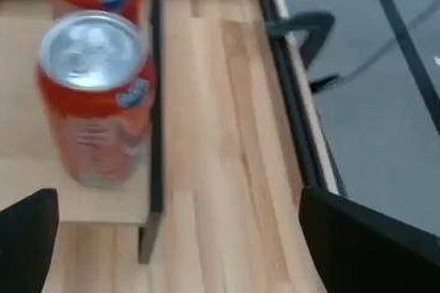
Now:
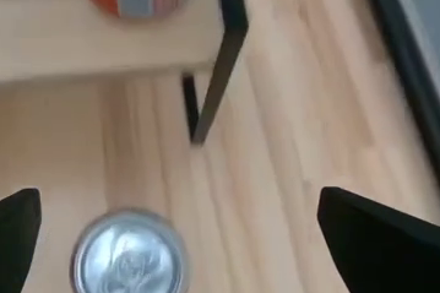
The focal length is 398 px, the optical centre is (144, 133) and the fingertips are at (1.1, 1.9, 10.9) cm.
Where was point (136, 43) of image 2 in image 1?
[92, 201]
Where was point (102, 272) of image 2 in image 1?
out of view
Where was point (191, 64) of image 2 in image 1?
[130, 223]
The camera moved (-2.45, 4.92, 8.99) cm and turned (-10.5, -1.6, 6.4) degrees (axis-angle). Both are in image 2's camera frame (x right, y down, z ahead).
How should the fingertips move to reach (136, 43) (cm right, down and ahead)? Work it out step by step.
Same point in image 1: (92, 201)
Lens distortion: small
Corrected for the turn = (92, 201) rotated by (10.5, 1.6, -6.4) degrees = (108, 132)
Disparity in y = 132 − 43 = 89 px
Pixels from centre = 132 − 133 = -1 px
Depth = (focal length × move down − pixels from centre × move ahead) / disparity = (398 × 4.92 − (-1) × 8.99) / 89 = (1958.16 − (-8.99)) / 89 = 1967.15 / 89 = 22.1 cm
Right of the camera = (x − centre x) × depth / focal length = (136 − 144) × 22.1 / 398 = -0.4 cm
Down from the camera = (y − centre y) × depth / focal length = (43 − 133) × 22.1 / 398 = -5.0 cm
Offset = (right, down, depth) − fingertips = (-0.4, -5.0, 22.1) − (1.1, 1.9, 10.9) = (-1.5, -6.9, 11.2) cm
Is that point where the fingertips would close? no
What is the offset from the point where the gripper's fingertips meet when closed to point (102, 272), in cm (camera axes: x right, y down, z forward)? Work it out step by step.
Same point in image 1: out of view, so can't triangulate
Estimated depth ≈ 20.4 cm
Right of the camera = (x − centre x) × depth / focal length = (102 − 144) × 20.4 / 398 = -2.2 cm
Down from the camera = (y − centre y) × depth / focal length = (272 − 133) × 20.4 / 398 = 7.1 cm
Offset = (right, down, depth) − fingertips = (-2.2, 7.1, 20.4) − (1.1, 1.9, 10.9) = (-3.3, 5.2, 9.5) cm
Is that point where the fingertips would close? no
